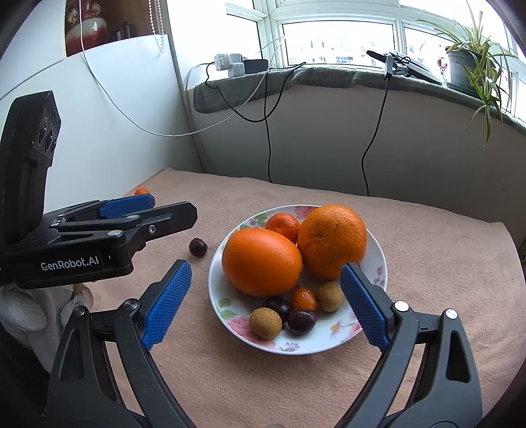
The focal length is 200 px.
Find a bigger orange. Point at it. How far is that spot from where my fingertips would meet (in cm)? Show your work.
Where the fingertips would meet: at (265, 264), depth ~ 12.9 cm
Bigger orange: at (262, 263), depth ~ 16.3 cm
Forward = object depth - fingertip depth = 16.3 - 12.9 = 3.4 cm
Right of the fingertips ~ -0.3 cm
Down from the fingertips ~ 0.9 cm
Distance = sqrt(forward**2 + right**2 + down**2) = sqrt(3.4**2 + (-0.3)**2 + 0.9**2) = 3.5 cm
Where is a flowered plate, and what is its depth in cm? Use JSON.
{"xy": [337, 327], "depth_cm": 13.9}
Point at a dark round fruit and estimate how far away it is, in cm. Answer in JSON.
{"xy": [300, 320], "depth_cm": 14.3}
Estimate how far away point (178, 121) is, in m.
0.52
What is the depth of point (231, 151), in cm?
53.9
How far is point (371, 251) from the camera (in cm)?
18.7
